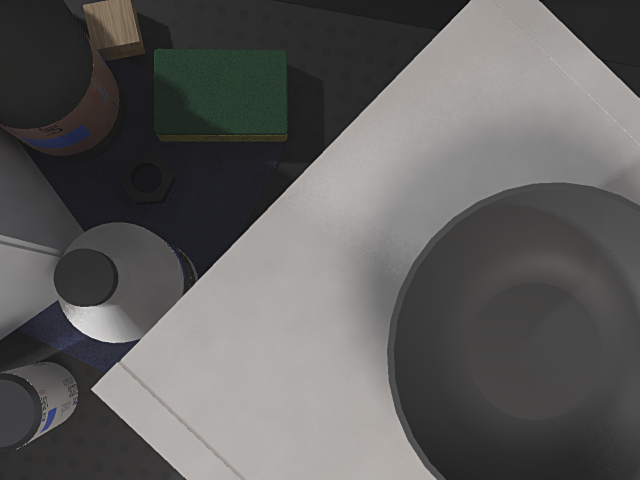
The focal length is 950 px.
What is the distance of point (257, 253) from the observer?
463 millimetres

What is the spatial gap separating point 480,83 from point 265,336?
0.541ft

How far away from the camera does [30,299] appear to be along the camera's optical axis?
696 millimetres

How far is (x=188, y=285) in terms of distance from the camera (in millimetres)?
685

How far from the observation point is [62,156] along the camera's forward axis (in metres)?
0.760

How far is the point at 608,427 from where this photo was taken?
1.498 ft

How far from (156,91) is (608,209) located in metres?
0.434

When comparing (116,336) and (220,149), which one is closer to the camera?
(116,336)

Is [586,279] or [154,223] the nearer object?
[586,279]

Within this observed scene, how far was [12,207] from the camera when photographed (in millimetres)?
559

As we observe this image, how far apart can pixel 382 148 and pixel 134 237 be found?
0.193 m

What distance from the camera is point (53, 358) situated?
786mm

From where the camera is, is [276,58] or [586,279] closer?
[586,279]

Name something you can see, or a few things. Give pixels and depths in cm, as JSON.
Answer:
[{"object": "cube", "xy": [114, 29], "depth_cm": 76.7}, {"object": "bottle", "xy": [121, 281], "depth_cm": 52.3}, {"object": "sponge", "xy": [220, 95], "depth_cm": 76.8}, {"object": "can", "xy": [18, 405], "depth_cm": 65.2}]

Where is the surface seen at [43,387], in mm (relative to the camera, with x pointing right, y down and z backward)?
(-194, 104, -679)

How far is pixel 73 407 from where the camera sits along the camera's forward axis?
771 millimetres

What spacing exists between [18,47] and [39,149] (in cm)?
20.8

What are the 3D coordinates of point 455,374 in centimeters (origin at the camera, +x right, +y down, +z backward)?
(6.6, 6.5, -46.0)
